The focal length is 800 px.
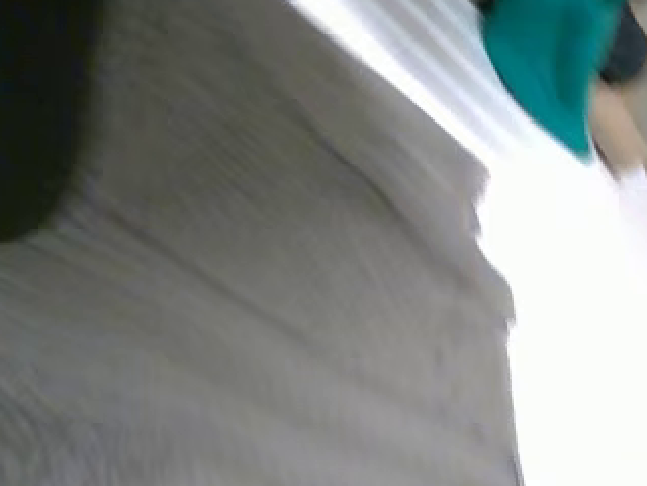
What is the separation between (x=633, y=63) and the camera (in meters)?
0.553

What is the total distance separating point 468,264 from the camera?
0.313 m

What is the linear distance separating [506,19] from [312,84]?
0.194 m

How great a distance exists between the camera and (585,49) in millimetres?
429

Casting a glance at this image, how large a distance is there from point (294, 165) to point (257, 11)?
0.172 ft

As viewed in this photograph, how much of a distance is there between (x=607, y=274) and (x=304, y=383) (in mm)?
320

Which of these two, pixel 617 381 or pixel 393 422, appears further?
pixel 617 381

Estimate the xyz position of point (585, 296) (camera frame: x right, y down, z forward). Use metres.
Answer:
(0.142, 0.029, 0.422)

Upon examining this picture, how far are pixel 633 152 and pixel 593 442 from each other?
11.40 inches

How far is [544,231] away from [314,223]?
20.4 cm

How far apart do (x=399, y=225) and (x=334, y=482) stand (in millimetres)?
101

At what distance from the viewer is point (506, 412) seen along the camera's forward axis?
0.295 metres

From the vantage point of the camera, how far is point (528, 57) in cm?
42.1

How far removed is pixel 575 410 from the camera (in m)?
0.353

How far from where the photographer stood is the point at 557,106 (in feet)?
1.480

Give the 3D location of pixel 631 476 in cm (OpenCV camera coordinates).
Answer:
(15.1, 11.5, 38.2)

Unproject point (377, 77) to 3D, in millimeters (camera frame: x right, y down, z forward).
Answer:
(21, -63, 303)

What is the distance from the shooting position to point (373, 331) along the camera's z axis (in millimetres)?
242

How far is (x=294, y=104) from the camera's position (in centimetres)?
24.8
